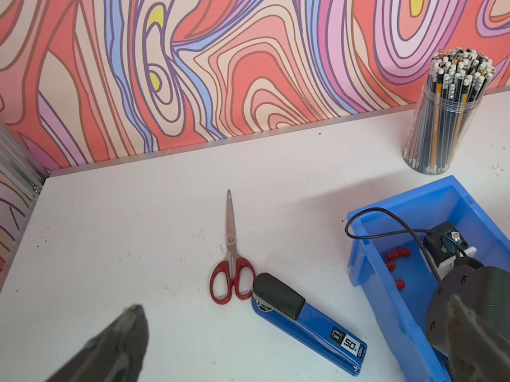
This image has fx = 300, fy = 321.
Relative to the hand, does the blue bin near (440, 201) fall on the left or right?
=> right
Relative to the hand, does the blue stapler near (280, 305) fall on the left or right?
=> left
find the forward offset of the blue bin from the fingertips along the gripper's axis
Answer in cm. Number only.
=> 26.5
